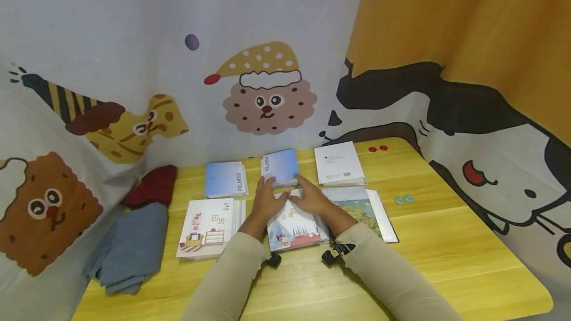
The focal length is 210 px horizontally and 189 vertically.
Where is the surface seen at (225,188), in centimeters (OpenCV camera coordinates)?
(-18.2, 9.5, 64.8)

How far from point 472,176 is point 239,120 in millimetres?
676

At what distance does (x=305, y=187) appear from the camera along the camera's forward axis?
1.864 feet

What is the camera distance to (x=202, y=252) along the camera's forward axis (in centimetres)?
51.0

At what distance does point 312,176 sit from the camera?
0.698 meters

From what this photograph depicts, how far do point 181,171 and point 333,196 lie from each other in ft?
1.840

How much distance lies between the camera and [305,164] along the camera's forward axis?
2.434 ft

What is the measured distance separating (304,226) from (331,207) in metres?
0.091

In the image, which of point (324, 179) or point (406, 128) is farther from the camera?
point (406, 128)

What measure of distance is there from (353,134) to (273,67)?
0.430 meters

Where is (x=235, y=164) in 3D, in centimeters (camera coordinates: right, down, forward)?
(-17.0, 1.5, 74.0)

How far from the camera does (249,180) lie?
2.344 ft

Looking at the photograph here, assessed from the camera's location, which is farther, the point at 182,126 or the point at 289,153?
the point at 289,153

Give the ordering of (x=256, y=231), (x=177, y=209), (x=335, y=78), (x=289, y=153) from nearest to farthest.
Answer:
(x=256, y=231)
(x=335, y=78)
(x=177, y=209)
(x=289, y=153)

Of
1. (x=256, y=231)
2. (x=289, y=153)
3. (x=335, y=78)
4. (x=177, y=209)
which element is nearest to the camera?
(x=256, y=231)

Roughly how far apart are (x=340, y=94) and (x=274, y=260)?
530mm

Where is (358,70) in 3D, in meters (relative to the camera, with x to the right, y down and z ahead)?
(0.202, -0.270, 0.564)

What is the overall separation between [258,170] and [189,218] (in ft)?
0.913

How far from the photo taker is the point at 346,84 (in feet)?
1.946

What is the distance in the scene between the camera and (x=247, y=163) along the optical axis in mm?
775

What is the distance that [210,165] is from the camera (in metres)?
0.716

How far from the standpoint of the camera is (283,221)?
562 mm
